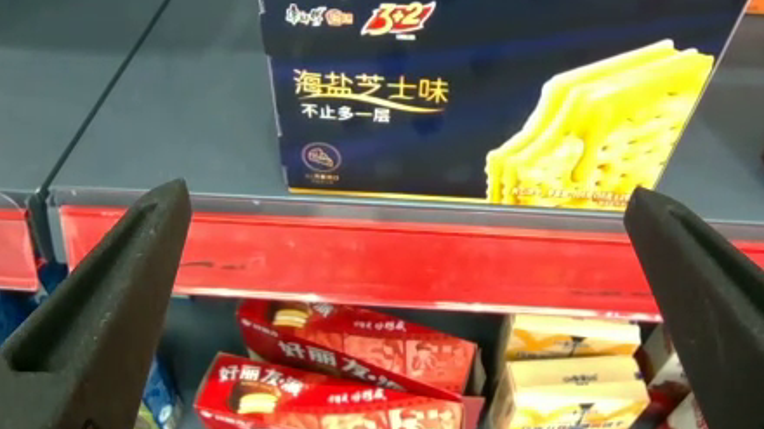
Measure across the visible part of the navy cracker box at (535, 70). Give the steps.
Physical size ≈ 15.2 cm
Edges: (270, 59), (709, 78)
Size in the image = √((709 - 270)² + (78 - 59)²) = 439 px
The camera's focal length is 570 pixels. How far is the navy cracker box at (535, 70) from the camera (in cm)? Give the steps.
Distance from the camera = focal length · physical size / size in the image = 570 · 15.2 / 439 = 19.7 cm
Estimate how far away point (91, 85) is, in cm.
30.7
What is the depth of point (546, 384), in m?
0.475
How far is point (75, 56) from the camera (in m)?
0.326
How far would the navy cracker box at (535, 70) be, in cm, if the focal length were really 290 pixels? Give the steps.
Distance from the camera = focal length · physical size / size in the image = 290 · 15.2 / 439 = 10.0 cm
